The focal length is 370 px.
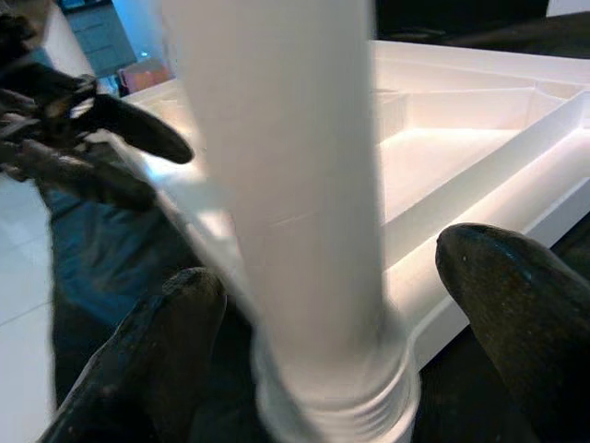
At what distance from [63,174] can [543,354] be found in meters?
0.19

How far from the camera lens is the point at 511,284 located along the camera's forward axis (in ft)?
0.24

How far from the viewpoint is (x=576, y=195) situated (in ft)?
0.63

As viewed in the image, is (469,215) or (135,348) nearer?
(135,348)

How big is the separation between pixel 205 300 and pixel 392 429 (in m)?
0.07

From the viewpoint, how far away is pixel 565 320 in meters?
0.06

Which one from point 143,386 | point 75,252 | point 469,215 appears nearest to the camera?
point 143,386

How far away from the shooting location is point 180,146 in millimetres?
239

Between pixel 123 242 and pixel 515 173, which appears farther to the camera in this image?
pixel 123 242

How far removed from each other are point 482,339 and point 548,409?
0.073 feet

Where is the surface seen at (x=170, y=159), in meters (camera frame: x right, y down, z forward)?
(-0.082, -0.038, 0.245)

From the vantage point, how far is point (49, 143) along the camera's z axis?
0.17 m

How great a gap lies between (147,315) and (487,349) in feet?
0.24

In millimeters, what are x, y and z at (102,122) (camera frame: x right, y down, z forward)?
(-120, -59, 233)

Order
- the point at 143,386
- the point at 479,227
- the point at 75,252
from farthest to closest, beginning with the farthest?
the point at 75,252
the point at 479,227
the point at 143,386

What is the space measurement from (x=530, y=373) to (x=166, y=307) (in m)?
0.07

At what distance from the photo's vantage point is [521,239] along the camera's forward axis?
3.09 inches

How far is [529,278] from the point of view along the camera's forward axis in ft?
0.23

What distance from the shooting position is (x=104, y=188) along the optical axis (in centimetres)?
17.4

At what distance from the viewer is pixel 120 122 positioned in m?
0.24

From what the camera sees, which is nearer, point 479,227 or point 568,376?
point 568,376

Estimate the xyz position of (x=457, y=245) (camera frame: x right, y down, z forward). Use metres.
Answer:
(0.040, 0.007, 0.091)

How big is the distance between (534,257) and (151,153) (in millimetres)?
232
